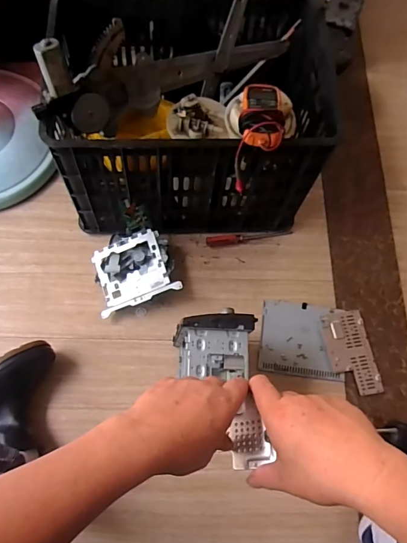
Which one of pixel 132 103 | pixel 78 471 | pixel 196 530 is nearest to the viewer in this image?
pixel 78 471

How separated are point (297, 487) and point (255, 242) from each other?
67.8cm

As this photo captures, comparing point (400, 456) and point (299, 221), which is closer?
point (400, 456)

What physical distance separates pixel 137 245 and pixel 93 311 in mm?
168

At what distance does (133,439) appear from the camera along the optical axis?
11.22 inches

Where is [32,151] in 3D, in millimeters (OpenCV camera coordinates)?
(-411, -280, 981)

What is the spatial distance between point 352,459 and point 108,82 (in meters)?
0.672

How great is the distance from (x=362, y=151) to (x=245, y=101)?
47.3 cm

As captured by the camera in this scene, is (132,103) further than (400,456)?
Yes

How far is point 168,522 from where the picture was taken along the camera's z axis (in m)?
0.665

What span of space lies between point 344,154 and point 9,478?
1.021 metres

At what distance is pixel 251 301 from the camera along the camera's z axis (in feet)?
2.880

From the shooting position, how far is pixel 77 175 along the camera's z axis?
0.744m

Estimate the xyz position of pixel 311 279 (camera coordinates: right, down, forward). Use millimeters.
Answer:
(240, 23, 911)

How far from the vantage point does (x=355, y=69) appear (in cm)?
114.9

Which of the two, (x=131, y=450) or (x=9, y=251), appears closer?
(x=131, y=450)

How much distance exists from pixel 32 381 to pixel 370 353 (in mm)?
685

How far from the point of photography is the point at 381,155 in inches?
41.60

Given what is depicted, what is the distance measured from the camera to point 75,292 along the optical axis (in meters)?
0.863

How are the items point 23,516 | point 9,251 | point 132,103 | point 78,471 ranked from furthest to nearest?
point 9,251, point 132,103, point 78,471, point 23,516

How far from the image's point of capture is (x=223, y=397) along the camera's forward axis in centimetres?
34.5

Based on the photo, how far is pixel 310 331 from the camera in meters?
0.845

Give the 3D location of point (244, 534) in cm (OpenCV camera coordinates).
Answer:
(7.5, 48.3, 67.8)
